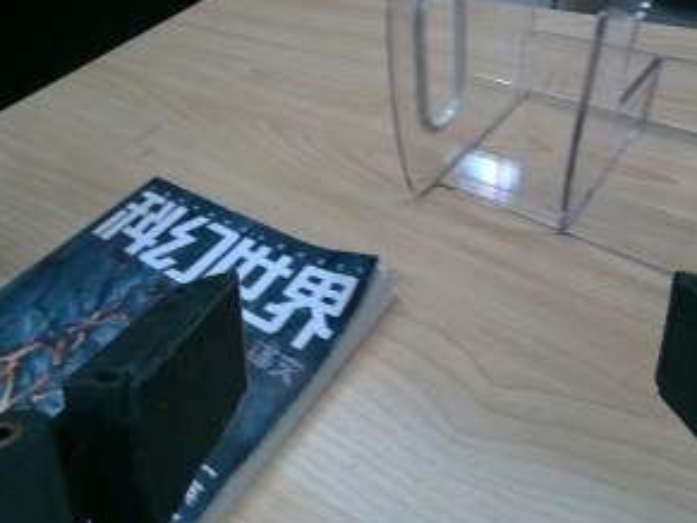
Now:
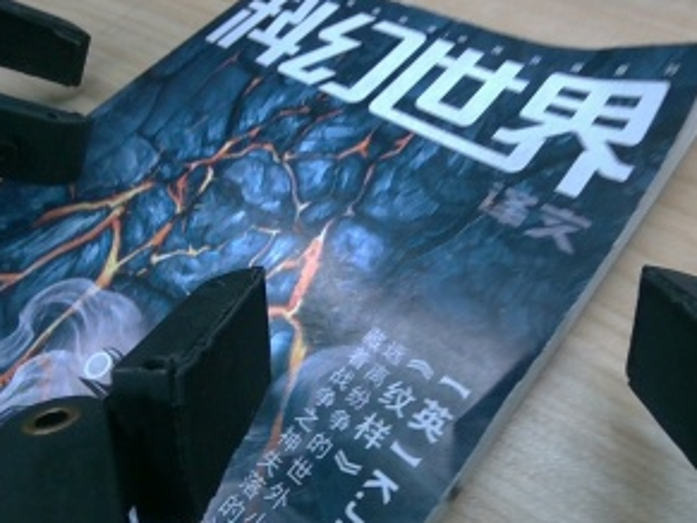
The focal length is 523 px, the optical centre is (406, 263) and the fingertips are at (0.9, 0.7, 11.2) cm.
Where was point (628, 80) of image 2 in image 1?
[342, 274]
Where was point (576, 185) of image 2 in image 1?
[302, 342]
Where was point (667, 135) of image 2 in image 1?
[351, 311]
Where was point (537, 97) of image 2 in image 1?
[295, 281]
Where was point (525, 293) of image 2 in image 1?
[258, 411]
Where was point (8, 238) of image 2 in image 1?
out of view
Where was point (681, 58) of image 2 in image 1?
[365, 264]
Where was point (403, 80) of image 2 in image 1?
[218, 267]
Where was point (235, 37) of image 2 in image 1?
[114, 231]
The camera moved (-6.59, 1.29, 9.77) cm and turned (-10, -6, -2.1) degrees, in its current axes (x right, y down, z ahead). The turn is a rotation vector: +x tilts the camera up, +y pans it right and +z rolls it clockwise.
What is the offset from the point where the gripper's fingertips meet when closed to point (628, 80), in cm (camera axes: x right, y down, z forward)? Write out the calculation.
Match in image 1: (342, 274)
Lens distortion: small
Corrected for the turn = (342, 274) rotated by (10, 6, 2.1) degrees = (398, 181)
Shift in x = 398 - 628 = -230 px
Pixels from centre = 398 - 406 = -8 px
Depth = (focal length * move right - pixels from centre * move ahead) / shift = (523 * (-6.59) - (-8) * 9.77) / (-230) = (-3446.57 - (-78.16)) / (-230) = -3368.41 / (-230) = 14.6 cm
Right of the camera = (x - centre x) * depth / focal length = (628 - 406) * 14.6 / 523 = 6.2 cm
Down from the camera = (y - centre y) * depth / focal length = (80 - 263) * 14.6 / 523 = -5.1 cm
Offset = (right, down, depth) - fingertips = (6.2, -5.1, 14.6) - (0.9, 0.7, 11.2) = (5.3, -5.8, 3.4) cm
If I closed now, would that point be between the fingertips? no
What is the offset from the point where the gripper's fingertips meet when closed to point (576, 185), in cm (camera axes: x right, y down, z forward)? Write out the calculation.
Match in image 1: (302, 342)
Lens distortion: small
Corrected for the turn = (302, 342) rotated by (10, 6, 2.1) degrees = (358, 247)
Shift in x = 358 - 576 = -218 px
Pixels from centre = 358 - 406 = -48 px
Depth = (focal length * move right - pixels from centre * move ahead) / shift = (523 * (-6.59) - (-48) * 9.77) / (-218) = (-3446.57 - (-468.96)) / (-218) = -2977.61 / (-218) = 13.7 cm
Right of the camera = (x - centre x) * depth / focal length = (576 - 406) * 13.7 / 523 = 4.5 cm
Down from the camera = (y - centre y) * depth / focal length = (185 - 263) * 13.7 / 523 = -2.0 cm
Offset = (right, down, depth) - fingertips = (4.5, -2.0, 13.7) - (0.9, 0.7, 11.2) = (3.6, -2.7, 2.5) cm
If I closed now, would that point be between the fingertips? no
